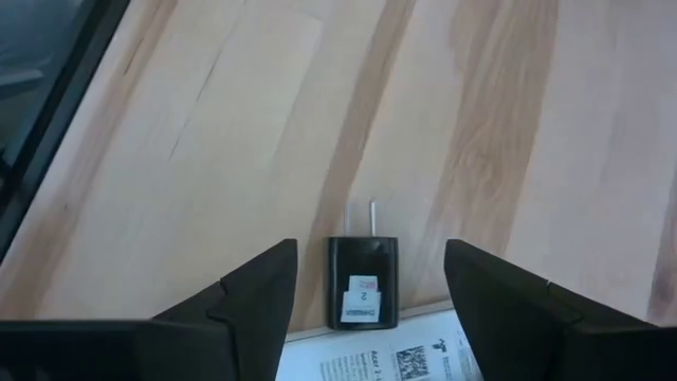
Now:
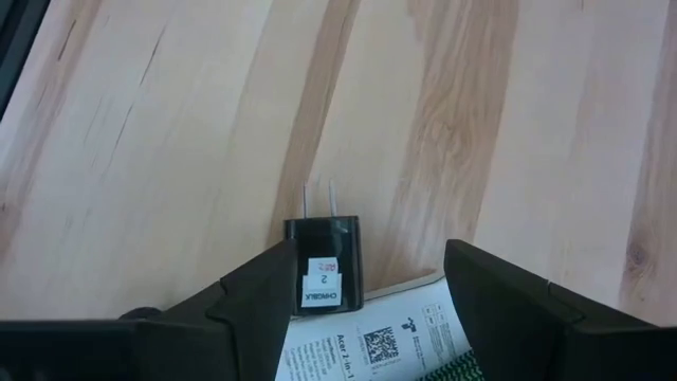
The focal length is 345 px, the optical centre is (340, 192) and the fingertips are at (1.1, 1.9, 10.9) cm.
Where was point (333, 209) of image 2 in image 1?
[373, 230]
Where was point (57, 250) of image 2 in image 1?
[111, 249]
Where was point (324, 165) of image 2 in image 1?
[363, 187]
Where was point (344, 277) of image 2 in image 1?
[382, 296]
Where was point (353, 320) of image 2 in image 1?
[387, 337]
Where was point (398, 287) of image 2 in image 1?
[430, 307]
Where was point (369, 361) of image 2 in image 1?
[400, 378]
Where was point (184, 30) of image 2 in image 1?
[239, 54]
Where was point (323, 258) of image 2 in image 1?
[363, 276]
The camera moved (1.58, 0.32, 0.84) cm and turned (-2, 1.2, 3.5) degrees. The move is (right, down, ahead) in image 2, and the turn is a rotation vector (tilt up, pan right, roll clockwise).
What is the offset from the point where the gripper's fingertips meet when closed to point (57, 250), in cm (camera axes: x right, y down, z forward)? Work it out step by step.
In image 1: (111, 249)
Lens distortion: small
Without the rotation = (111, 249) rotated by (2, -1.2, -3.5) degrees = (105, 252)
Shift in x = 105 - 57 = 48 px
Pixels from centre = 105 - 340 = -235 px
Depth = (focal length * move right - pixels from centre * move ahead) / shift = (345 * 1.58 - (-235) * 0.84) / 48 = (545.1 - (-197.4)) / 48 = 742.5 / 48 = 15.5 cm
Right of the camera ~ -12.9 cm
Down from the camera ~ 2.6 cm
From the fingertips = (right, down, depth) - fingertips = (-12.9, 2.6, 15.5) - (1.1, 1.9, 10.9) = (-14.0, 0.7, 4.6) cm
Would the fingertips close on that exact spot? no
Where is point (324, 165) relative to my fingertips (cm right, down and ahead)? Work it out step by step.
In image 1: (363, 187)
Lens distortion: small
Without the rotation = (363, 187) rotated by (2, -1.2, -3.5) degrees = (355, 174)
Shift in x = 355 - 324 = 31 px
Pixels from centre = 355 - 340 = 15 px
Depth = (focal length * move right - pixels from centre * move ahead) / shift = (345 * 1.58 - 15 * 0.84) / 31 = (545.1 - 12.6) / 31 = 532.5 / 31 = 17.2 cm
Right of the camera = (x - centre x) * depth / focal length = (324 - 340) * 17.2 / 345 = -0.8 cm
Down from the camera = (y - centre y) * depth / focal length = (165 - 192) * 17.2 / 345 = -1.3 cm
From the fingertips = (right, down, depth) - fingertips = (-0.8, -1.3, 17.2) - (1.1, 1.9, 10.9) = (-1.9, -3.2, 6.3) cm
Would the fingertips close on that exact spot? no
